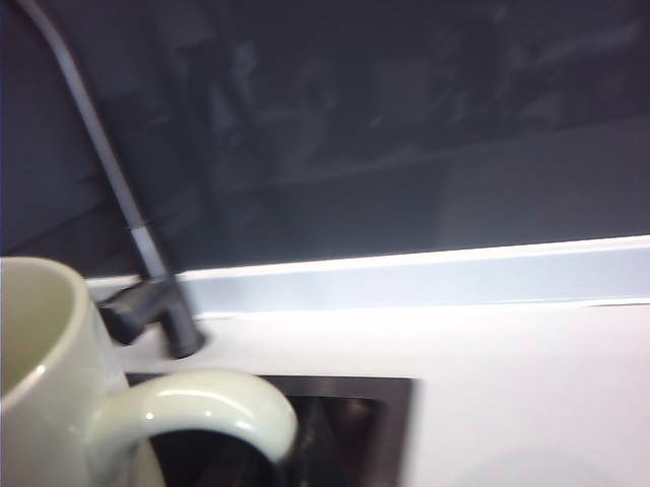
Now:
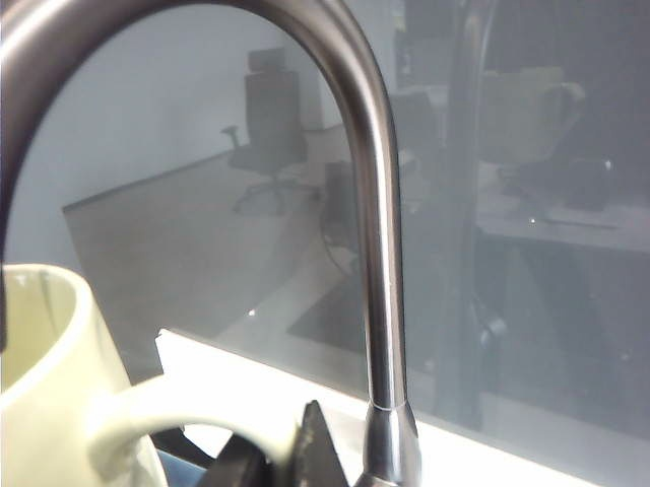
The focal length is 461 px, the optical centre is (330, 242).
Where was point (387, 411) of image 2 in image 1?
[129, 228]
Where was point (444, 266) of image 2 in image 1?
[165, 142]
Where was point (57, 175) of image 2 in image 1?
out of view
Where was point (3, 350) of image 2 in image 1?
out of view
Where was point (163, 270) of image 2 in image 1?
out of view
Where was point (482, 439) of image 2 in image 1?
[232, 265]
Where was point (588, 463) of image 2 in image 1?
[287, 251]
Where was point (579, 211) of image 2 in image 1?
[215, 79]
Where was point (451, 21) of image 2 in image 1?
out of view
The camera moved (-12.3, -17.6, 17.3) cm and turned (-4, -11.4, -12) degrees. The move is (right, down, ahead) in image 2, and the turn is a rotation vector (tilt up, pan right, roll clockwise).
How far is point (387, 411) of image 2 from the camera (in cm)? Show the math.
Same point in image 1: (129, 228)
Lens distortion: small
Without the rotation = (129, 228) rotated by (4, 11.4, 12) degrees = (239, 168)
Shift in y = 168 - 411 = -243 px
Pixels from centre = 168 - 242 = -74 px
Depth = (focal length · move down - pixels from centre · move ahead) / shift = (461 · (-17.6) - (-74) · 17.3) / (-243) = (-8113.6 - (-1280.2)) / (-243) = -6833.4 / (-243) = 28.1 cm
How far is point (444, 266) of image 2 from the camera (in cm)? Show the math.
Same point in image 1: (165, 142)
Lens distortion: small
Without the rotation = (165, 142) rotated by (4, 11.4, 12) degrees = (287, 91)
Shift in y = 91 - 266 = -175 px
Pixels from centre = 91 - 242 = -151 px
Depth = (focal length · move down - pixels from centre · move ahead) / shift = (461 · (-17.6) - (-151) · 17.3) / (-175) = (-8113.6 - (-2612.3)) / (-175) = -5501.3 / (-175) = 31.4 cm
